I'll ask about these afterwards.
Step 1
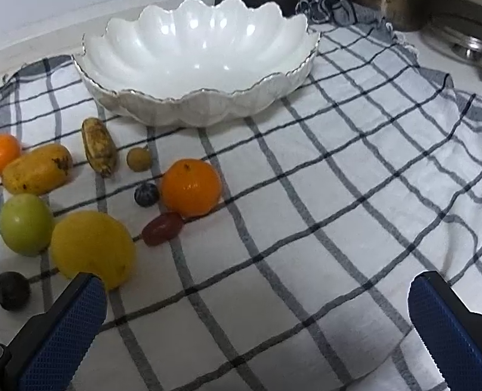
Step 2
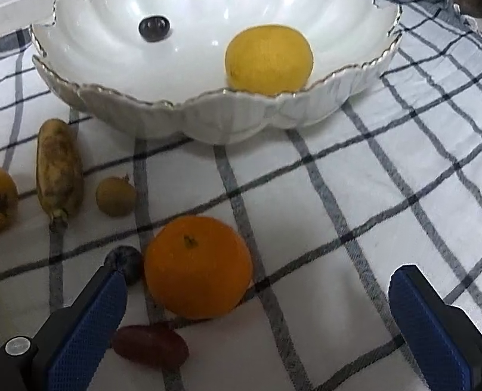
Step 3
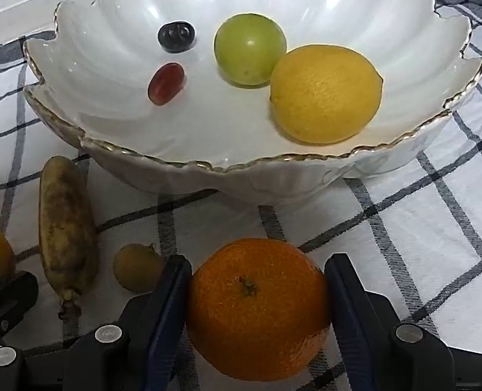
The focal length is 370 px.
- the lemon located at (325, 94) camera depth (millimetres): 175
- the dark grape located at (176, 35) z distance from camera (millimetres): 269
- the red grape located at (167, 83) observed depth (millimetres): 234
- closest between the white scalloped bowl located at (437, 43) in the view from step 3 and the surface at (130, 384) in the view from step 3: surface at (130, 384) in the view from step 3
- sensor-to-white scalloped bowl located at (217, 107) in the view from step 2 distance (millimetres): 166
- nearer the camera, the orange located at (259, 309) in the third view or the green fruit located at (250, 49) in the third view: orange
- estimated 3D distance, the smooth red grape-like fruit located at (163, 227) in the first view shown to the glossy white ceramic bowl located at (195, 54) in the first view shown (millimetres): 304
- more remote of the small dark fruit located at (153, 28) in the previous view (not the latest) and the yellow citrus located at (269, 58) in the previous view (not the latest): small dark fruit
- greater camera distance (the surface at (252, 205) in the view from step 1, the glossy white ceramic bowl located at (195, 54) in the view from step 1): glossy white ceramic bowl located at (195, 54) in the view from step 1
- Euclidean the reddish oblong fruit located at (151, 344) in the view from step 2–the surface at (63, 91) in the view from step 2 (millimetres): 150
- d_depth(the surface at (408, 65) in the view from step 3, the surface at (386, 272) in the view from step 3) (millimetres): 65
